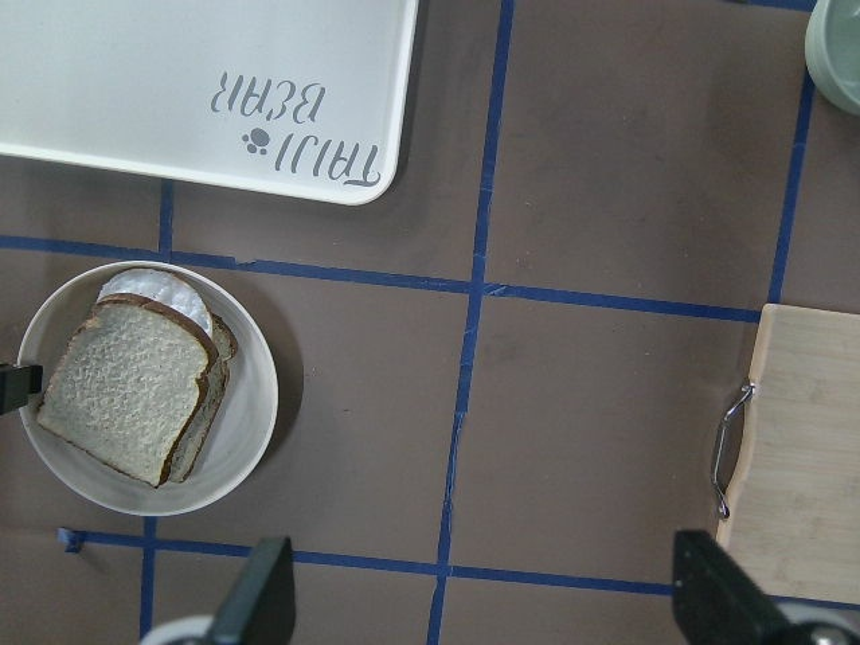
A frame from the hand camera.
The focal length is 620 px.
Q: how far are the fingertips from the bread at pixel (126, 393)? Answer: approx. 382 mm
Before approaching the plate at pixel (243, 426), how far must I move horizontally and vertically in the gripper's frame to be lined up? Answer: 162 mm left, 61 mm down
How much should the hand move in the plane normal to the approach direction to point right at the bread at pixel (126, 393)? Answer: 238 mm left, 27 mm down
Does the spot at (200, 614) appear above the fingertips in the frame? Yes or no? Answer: no
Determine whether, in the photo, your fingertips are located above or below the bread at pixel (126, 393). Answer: below
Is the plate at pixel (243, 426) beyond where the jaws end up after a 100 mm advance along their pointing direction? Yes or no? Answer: yes
